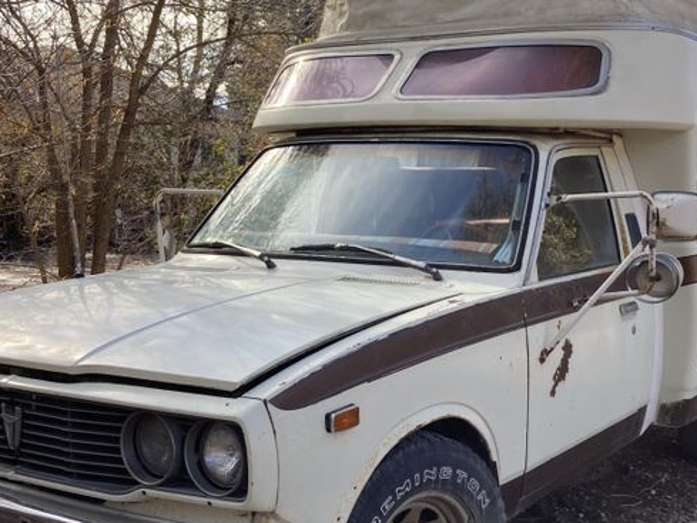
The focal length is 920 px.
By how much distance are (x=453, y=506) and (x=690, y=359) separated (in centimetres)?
191

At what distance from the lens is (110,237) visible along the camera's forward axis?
8964 millimetres

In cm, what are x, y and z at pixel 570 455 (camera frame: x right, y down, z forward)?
(94, 82, 381)

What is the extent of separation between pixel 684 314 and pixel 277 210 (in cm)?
208

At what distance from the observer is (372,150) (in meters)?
4.30

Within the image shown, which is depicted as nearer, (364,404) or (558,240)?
(364,404)

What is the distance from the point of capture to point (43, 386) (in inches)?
114

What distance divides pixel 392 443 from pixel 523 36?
2219mm

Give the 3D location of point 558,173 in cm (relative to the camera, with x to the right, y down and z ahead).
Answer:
(92, -39, 399)

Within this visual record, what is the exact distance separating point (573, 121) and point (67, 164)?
452cm

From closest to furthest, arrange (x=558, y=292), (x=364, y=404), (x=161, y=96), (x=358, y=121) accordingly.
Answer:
1. (x=364, y=404)
2. (x=558, y=292)
3. (x=358, y=121)
4. (x=161, y=96)

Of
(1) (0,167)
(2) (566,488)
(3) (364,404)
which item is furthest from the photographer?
(1) (0,167)

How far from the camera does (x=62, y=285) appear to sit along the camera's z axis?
3976 millimetres

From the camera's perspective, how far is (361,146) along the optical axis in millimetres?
4356

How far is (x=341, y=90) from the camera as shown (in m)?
4.57

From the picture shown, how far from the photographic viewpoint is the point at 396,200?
13.2 ft

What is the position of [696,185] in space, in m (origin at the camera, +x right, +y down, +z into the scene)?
(1.77, -0.38, 4.56)

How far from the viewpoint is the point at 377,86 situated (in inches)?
175

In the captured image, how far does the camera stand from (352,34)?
5074 millimetres

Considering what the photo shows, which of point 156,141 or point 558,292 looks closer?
point 558,292

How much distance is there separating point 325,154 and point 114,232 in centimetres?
504

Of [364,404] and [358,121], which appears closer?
[364,404]

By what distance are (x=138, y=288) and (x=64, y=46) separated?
4031mm
